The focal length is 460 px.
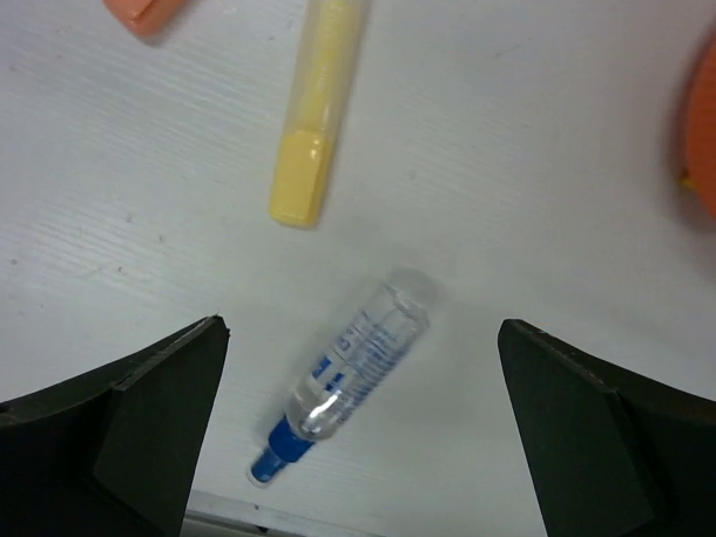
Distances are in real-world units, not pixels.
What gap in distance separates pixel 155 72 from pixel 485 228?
0.17 metres

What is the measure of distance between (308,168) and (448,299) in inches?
4.08

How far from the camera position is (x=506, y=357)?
14.1 cm

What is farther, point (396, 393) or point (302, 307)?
point (396, 393)

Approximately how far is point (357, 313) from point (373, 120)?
0.10 meters

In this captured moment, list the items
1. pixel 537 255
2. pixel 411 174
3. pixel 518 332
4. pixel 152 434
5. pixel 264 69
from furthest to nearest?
pixel 537 255, pixel 411 174, pixel 264 69, pixel 518 332, pixel 152 434

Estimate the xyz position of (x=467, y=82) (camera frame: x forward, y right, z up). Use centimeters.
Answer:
(21.5, 5.2, 8.7)

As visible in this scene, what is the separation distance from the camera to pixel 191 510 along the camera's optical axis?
0.930ft

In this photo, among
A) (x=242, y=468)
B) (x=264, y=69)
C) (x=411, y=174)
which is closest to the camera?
(x=264, y=69)

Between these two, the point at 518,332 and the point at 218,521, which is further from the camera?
the point at 218,521

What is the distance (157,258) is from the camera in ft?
0.75

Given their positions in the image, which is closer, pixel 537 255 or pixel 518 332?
pixel 518 332

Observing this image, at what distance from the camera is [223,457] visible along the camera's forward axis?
0.885ft

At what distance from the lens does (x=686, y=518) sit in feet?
0.21

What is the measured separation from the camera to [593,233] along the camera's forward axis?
246 mm

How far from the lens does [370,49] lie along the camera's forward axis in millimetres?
207

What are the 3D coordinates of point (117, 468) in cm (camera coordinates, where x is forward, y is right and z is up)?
(8.7, -4.5, -3.8)

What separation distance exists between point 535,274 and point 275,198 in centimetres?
14.4

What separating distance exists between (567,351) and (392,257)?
136mm

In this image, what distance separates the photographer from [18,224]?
21.6 cm

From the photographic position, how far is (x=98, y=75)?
0.20 m

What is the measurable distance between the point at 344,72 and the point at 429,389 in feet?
0.58

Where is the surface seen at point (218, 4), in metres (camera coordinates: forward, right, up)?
(0.195, -0.059, 0.113)
